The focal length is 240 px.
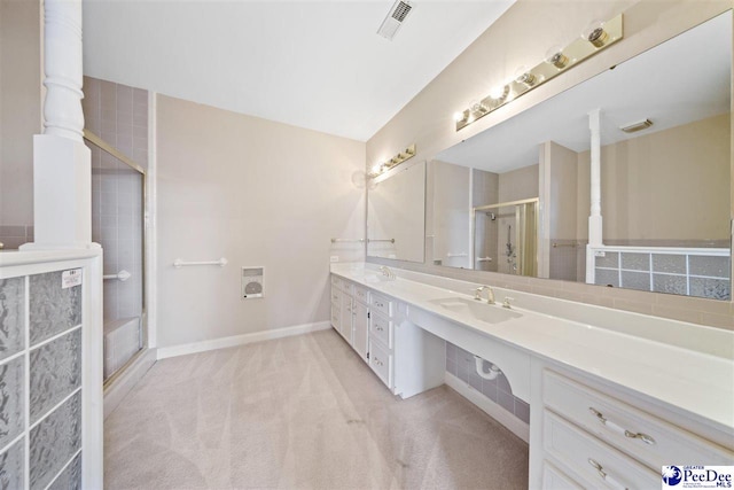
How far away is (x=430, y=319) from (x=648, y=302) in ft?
2.97

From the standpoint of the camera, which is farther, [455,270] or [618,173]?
[455,270]

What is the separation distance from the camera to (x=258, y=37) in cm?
171

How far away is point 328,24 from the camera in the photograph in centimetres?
160

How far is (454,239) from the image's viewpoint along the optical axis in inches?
75.1

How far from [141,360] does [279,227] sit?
1702 mm

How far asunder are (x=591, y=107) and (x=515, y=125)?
14.2 inches

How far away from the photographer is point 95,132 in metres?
2.15

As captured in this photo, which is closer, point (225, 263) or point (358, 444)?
point (358, 444)

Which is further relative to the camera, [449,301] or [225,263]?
[225,263]

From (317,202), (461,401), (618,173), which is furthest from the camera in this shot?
(317,202)

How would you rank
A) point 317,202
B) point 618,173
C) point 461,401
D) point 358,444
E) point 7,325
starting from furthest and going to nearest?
point 317,202
point 461,401
point 358,444
point 618,173
point 7,325

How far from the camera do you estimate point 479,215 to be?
1.72m

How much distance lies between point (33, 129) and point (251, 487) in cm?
215

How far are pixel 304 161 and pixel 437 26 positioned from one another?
1899mm

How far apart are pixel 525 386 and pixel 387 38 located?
7.16 feet

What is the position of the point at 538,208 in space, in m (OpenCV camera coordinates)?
(0.97, -0.21, 1.36)

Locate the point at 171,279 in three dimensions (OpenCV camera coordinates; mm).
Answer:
(-1943, 342, 2391)

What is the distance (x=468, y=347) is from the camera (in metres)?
1.17

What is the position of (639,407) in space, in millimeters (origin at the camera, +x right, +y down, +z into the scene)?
(730, 437, 645)

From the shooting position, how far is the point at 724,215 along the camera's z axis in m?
0.83

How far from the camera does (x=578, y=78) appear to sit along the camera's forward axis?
1.15 meters

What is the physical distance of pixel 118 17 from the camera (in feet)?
5.14
